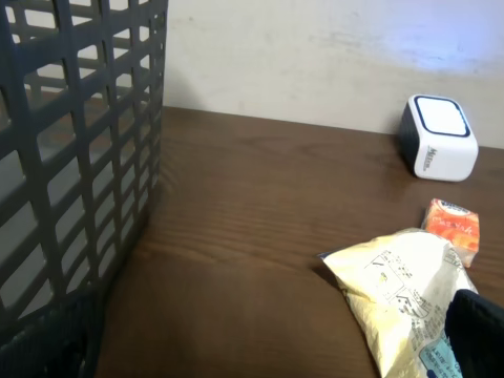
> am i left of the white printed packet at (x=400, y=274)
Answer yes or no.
Yes
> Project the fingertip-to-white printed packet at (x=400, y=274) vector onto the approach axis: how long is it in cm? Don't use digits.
Fourteen centimetres
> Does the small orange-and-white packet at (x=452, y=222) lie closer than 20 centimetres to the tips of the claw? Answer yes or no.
No
